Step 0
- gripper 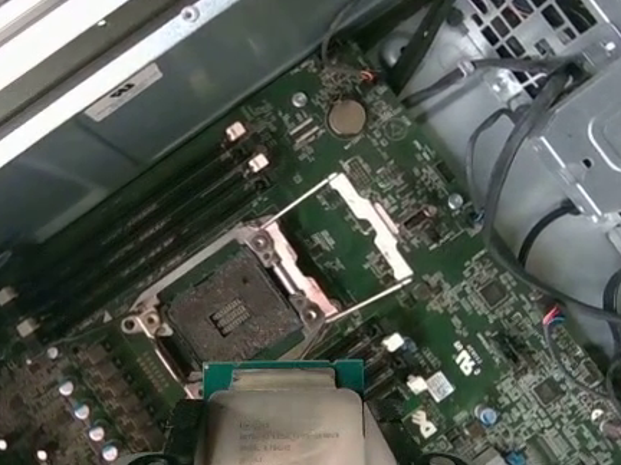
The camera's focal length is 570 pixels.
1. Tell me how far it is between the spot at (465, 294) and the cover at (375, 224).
I get 6.1 cm.
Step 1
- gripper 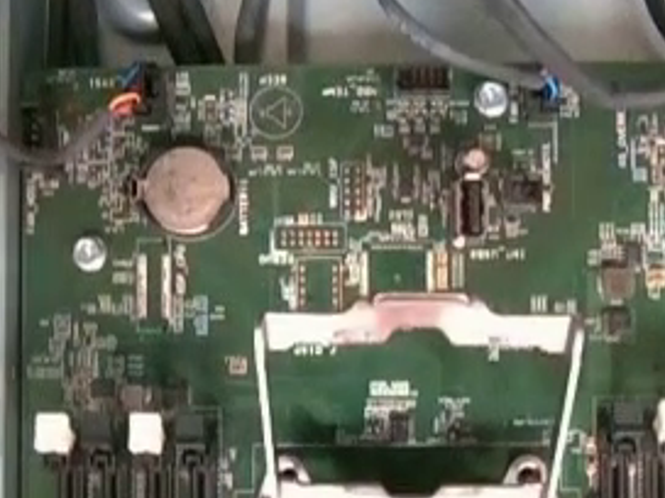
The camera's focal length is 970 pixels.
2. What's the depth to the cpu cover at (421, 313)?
I'd say 22.2 cm.
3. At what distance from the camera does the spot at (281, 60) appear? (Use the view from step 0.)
Roughly 29.7 cm from the viewpoint.
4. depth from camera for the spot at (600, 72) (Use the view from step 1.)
About 22.6 cm.
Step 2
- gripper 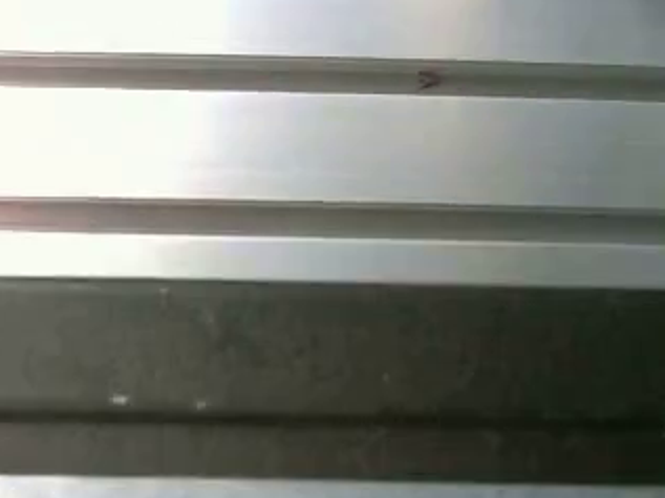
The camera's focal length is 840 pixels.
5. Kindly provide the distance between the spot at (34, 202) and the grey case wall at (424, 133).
Somewhere around 10.8 cm.
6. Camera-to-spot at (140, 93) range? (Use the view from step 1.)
Looks like 21.2 cm.
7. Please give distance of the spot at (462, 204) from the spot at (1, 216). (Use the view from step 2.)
Around 12.5 cm, point to point.
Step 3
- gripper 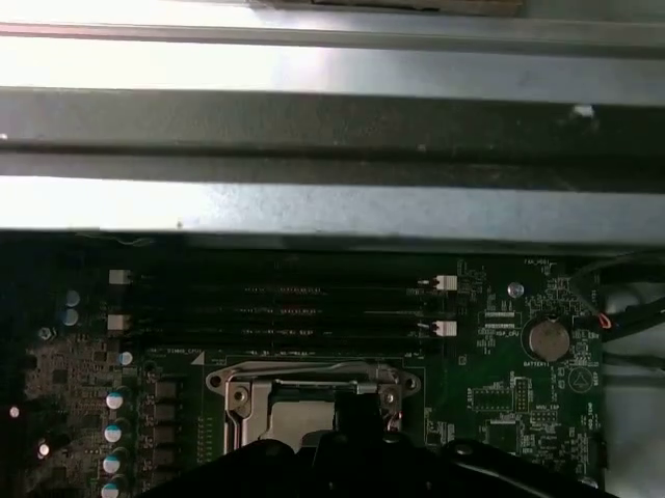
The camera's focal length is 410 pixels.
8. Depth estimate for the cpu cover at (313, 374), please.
Roughly 19.7 cm.
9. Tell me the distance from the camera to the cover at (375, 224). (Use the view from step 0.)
Approximately 31.4 cm.
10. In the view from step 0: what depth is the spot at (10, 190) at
It's roughly 21.4 cm from the lens.
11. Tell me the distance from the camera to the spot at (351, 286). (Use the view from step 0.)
Looks like 31.2 cm.
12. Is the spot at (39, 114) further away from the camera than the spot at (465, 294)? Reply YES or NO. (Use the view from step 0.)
NO.
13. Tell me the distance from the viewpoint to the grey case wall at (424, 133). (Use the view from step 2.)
Roughly 23.0 cm from the viewpoint.
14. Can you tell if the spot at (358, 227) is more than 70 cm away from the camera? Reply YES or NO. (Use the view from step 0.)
NO.
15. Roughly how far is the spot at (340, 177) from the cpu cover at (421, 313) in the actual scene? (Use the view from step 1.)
The distance is about 3.7 cm.
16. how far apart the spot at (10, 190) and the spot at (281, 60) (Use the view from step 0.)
About 15.2 cm apart.
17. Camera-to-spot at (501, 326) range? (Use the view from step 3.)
That's 20.3 cm.
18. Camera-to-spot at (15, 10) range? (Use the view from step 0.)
32.2 cm from the camera.
